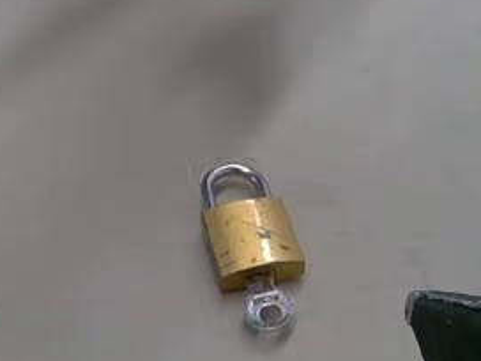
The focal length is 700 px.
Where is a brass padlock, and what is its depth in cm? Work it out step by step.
Location: (253, 245)
Edge pixels: (213, 257), (293, 236)
Size in pixels = sqrt((293 - 213)**2 + (257 - 236)**2) = 83 px
Real size ~ 2.2 cm
Depth = focal length * real size / size in pixels = 700 * 2.2 / 83 = 18.6 cm
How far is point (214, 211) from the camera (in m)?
0.19
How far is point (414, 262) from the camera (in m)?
0.19
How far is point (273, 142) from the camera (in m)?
0.21
